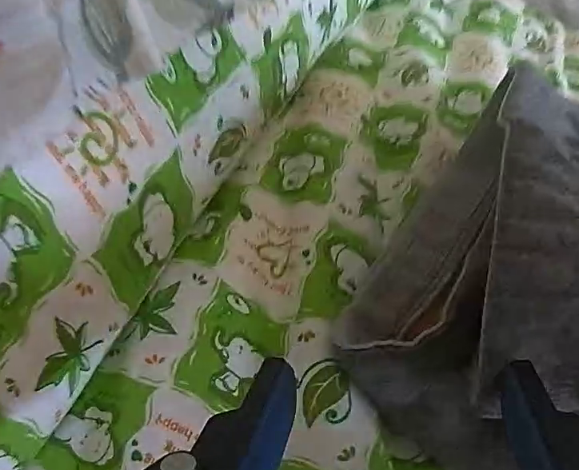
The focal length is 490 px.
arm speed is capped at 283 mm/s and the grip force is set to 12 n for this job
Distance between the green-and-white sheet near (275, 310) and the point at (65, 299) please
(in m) I'd say 0.08 m.
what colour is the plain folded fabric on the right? it's a dark grey.
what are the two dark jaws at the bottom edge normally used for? gripping and picking things up
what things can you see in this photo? there's a patterned sheet with leaves and cartoon animals, a folded piece of plain fabric, and the two jaws of a gripper.
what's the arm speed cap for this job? 283 mm/s
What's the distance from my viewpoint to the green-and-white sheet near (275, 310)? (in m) 0.18 m from the camera.
